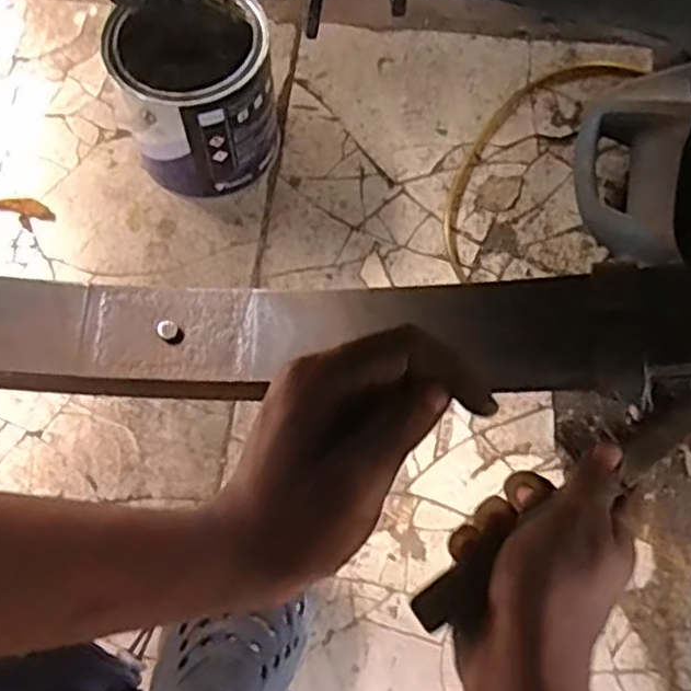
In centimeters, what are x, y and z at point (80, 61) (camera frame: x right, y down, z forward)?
(-29.7, -31.8, 82.0)

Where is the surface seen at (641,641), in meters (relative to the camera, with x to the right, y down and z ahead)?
(0.249, 0.249, 0.641)

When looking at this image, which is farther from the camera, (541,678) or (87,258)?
(87,258)

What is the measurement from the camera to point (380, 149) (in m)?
0.788

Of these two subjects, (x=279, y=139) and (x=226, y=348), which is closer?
(x=226, y=348)

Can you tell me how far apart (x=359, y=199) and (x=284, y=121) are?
0.123 metres

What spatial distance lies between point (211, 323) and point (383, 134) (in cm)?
41.1

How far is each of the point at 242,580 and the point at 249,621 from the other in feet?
1.018

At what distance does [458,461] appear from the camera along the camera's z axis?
27.09 inches

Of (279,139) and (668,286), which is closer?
(668,286)

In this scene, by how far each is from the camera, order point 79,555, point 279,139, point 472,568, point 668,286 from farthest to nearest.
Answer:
point 279,139 > point 668,286 > point 472,568 > point 79,555

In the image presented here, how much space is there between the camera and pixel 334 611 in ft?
2.080

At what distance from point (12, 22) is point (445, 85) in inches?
19.24

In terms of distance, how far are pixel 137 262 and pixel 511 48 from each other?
0.469 meters

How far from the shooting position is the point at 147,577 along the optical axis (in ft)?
0.909

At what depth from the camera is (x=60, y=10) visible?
823 millimetres

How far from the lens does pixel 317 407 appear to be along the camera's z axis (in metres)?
0.287

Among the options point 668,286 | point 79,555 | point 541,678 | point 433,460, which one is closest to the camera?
point 79,555

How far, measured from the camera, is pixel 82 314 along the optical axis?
0.452 m

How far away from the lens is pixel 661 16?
0.189 meters

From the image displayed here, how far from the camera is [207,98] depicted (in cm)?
63.7

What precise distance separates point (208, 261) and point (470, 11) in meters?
0.418

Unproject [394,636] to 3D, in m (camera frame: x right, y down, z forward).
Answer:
(0.041, 0.242, 0.627)
